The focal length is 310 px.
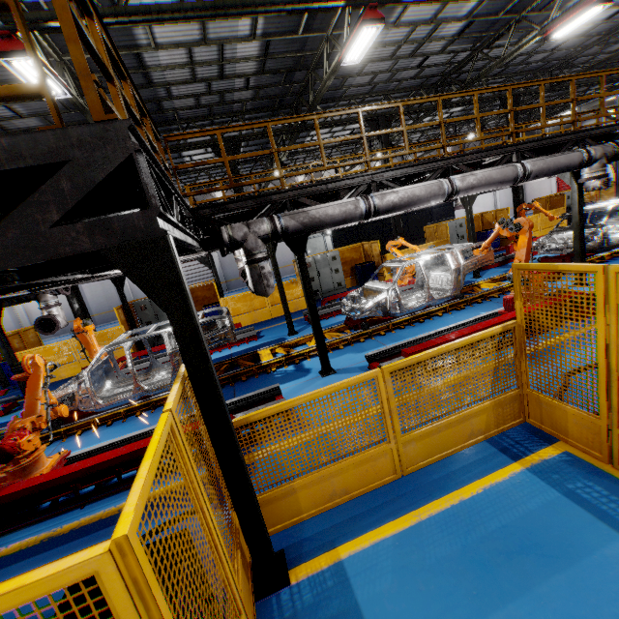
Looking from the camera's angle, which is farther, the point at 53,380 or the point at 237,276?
the point at 237,276

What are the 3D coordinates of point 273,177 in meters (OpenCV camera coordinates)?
(-0.74, -2.70, 6.32)

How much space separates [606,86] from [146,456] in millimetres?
38303

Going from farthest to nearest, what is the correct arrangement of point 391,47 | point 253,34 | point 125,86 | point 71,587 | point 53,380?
point 53,380
point 391,47
point 253,34
point 125,86
point 71,587

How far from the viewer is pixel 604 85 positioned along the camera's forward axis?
953 inches

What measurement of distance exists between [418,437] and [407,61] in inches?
599

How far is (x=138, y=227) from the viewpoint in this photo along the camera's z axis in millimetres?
2250

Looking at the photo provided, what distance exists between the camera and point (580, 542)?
2.76 metres

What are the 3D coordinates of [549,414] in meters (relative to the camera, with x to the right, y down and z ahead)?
(3.07, 1.34, 3.96)

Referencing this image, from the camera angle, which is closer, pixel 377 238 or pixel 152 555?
pixel 152 555

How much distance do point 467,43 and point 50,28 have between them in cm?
1426

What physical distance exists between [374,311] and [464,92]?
18.6ft

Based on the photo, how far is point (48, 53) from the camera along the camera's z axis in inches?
315

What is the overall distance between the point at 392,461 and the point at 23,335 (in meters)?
15.7

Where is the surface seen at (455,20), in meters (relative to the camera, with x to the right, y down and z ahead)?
(5.05, -10.02, 10.74)

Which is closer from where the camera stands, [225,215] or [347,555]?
[347,555]

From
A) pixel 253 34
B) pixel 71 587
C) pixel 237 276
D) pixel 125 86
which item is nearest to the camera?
pixel 71 587

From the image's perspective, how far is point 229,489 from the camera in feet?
9.05

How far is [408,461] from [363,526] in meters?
0.97

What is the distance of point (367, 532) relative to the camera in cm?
331

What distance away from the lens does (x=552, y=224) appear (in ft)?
58.7

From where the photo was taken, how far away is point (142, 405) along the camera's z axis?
7.68m

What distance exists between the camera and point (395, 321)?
9125 mm
